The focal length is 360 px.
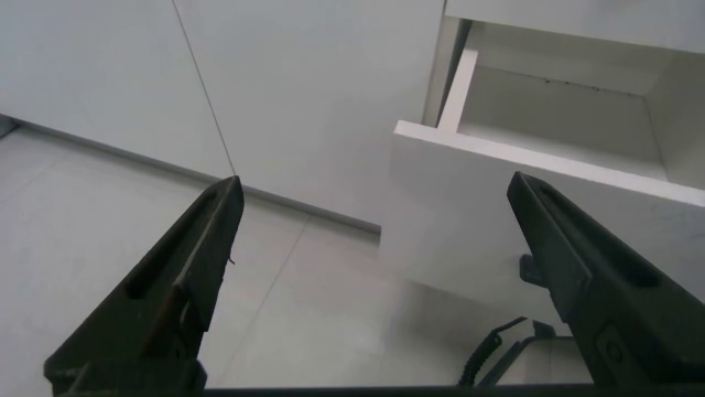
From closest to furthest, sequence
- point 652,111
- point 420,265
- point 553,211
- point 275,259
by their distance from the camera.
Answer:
1. point 553,211
2. point 420,265
3. point 652,111
4. point 275,259

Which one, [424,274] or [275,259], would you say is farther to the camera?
[275,259]

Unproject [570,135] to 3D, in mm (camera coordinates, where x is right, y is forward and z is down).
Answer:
(336, 530, -102)

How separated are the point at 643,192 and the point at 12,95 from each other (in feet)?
3.93

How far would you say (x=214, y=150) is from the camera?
0.74 metres

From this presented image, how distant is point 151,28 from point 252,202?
46.2cm

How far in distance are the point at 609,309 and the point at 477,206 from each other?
212 mm

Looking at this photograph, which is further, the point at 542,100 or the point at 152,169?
the point at 152,169

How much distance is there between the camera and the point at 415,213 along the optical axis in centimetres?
31.6

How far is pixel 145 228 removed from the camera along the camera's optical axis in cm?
87.3

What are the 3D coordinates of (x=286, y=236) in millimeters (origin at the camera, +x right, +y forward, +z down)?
(-148, 857, 82)

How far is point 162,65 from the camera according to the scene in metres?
0.60

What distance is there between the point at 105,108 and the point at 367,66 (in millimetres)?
615

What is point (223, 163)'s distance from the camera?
30.29 inches

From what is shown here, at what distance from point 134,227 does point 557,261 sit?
3.198 ft

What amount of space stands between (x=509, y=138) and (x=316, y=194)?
0.38m

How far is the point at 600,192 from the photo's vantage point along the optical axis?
0.23 m

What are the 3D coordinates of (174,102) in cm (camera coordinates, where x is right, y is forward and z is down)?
(-32.7, 66.6, -18.9)

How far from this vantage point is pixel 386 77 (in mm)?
484

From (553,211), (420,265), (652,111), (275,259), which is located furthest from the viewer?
(275,259)

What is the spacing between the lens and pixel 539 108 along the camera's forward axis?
1.866 feet

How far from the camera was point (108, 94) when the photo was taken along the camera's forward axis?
71.6 centimetres

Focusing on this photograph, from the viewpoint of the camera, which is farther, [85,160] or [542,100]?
[85,160]
